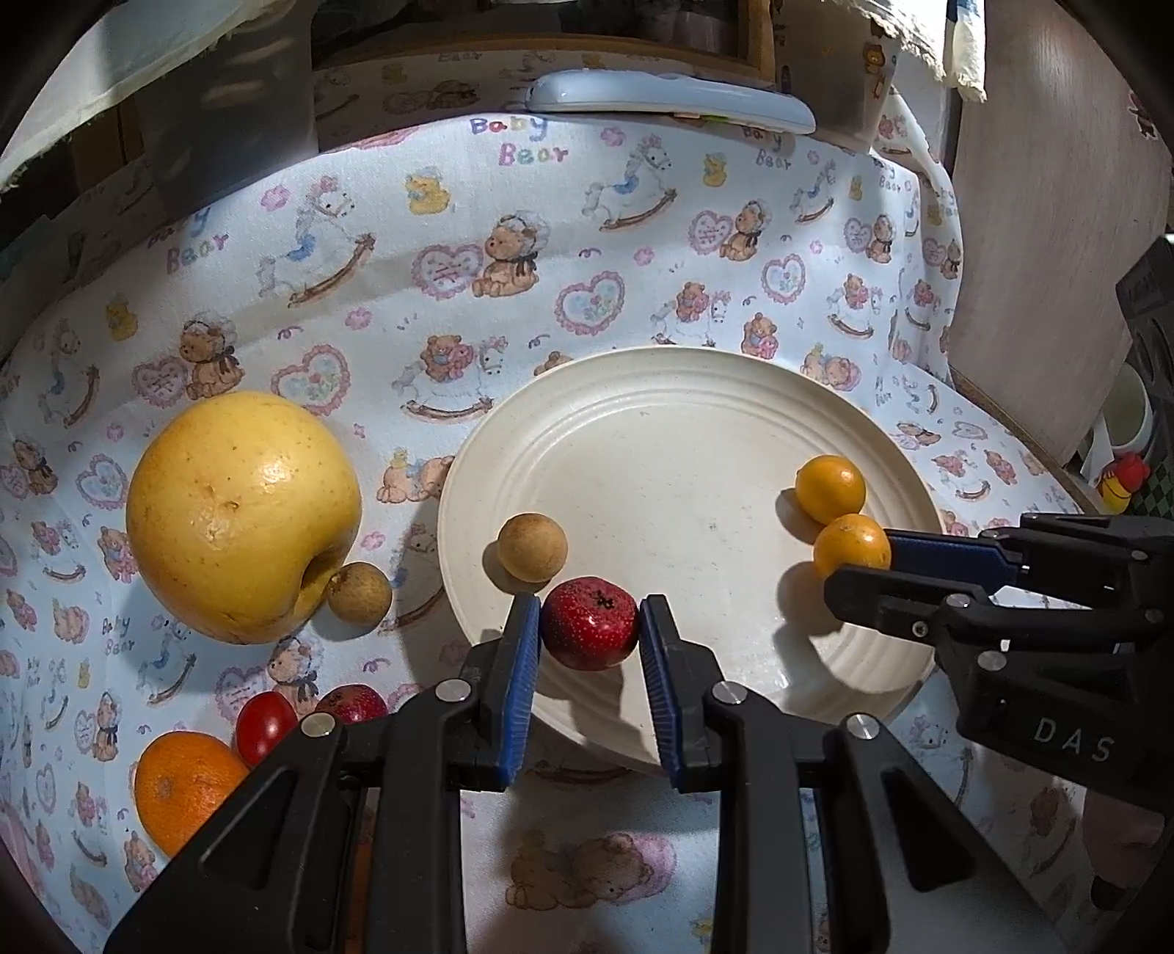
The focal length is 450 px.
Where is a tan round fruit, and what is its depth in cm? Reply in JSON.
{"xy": [531, 547], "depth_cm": 14.5}
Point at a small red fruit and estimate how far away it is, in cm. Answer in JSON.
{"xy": [588, 623], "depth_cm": 11.0}
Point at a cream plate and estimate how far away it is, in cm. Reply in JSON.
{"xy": [660, 410], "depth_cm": 21.2}
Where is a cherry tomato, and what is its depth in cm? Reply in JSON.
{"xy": [265, 726], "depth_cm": 10.3}
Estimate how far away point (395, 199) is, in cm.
12.7
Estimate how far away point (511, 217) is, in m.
0.152
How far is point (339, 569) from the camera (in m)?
0.142
